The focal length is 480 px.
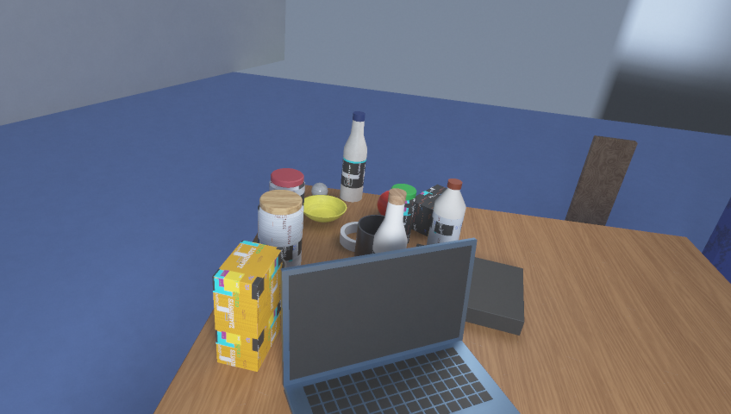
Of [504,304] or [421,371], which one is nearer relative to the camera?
[421,371]

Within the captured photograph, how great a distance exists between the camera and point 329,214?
3.879ft

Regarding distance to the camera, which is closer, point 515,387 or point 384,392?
point 384,392

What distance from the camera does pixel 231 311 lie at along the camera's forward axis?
2.267 feet

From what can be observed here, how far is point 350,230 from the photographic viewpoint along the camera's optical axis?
1117 millimetres

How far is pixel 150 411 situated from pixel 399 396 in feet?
3.886

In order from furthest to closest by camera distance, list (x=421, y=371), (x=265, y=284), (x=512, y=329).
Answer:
(x=512, y=329), (x=421, y=371), (x=265, y=284)

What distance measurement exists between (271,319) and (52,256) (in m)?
1.921

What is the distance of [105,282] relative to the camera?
2075 millimetres

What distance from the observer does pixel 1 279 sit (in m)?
2.026

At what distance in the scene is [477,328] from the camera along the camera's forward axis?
87.8 centimetres

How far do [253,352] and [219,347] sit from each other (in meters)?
0.056

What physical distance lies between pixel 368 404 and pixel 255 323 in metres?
0.200

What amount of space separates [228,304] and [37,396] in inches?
51.88

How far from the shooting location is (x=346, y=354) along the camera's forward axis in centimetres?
73.1

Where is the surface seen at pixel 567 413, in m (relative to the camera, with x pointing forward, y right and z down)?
(0.730, 0.307, 0.313)

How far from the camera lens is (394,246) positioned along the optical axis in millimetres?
830

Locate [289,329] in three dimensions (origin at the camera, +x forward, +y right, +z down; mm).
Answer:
(673, -107, 171)

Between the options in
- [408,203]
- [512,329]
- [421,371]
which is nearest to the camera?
[421,371]

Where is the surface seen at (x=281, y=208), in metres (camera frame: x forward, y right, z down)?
(0.881, -0.154, 0.002)

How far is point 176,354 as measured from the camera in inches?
69.51

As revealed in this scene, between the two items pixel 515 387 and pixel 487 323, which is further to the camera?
pixel 487 323

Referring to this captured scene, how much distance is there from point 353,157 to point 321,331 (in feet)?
1.931
